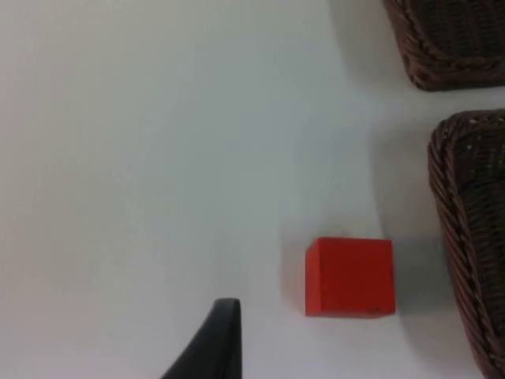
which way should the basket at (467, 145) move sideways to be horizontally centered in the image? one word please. left
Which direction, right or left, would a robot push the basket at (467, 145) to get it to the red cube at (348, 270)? left
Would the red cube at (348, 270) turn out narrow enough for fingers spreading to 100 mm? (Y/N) Y.
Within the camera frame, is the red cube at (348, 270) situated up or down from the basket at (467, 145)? down
